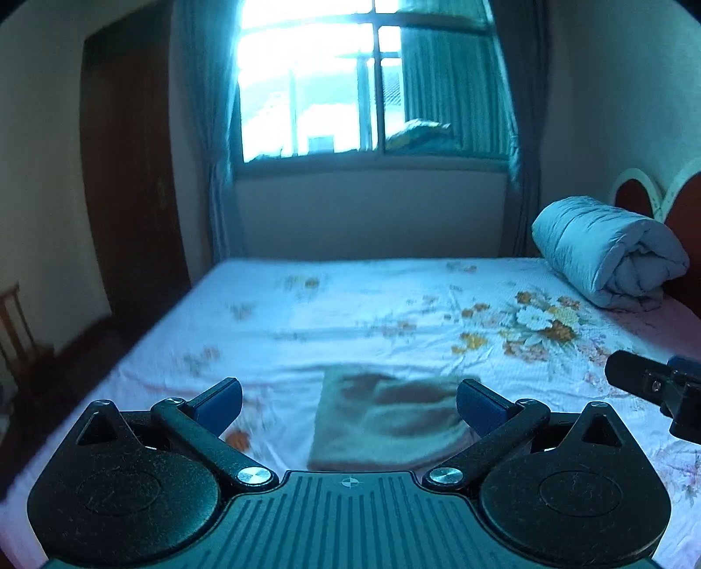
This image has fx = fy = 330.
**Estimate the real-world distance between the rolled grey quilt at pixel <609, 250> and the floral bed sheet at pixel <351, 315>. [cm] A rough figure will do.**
Close to 85 centimetres.

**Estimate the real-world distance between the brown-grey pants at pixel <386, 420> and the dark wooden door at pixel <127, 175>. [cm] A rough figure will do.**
Close to 220 centimetres.

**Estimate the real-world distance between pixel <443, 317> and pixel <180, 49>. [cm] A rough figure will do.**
Close to 211 centimetres.

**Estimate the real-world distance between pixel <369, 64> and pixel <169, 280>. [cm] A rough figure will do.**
Close to 189 centimetres.

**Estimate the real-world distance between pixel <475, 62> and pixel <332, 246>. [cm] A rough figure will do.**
Close to 148 centimetres.

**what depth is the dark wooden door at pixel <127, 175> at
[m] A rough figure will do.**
1.71 metres.

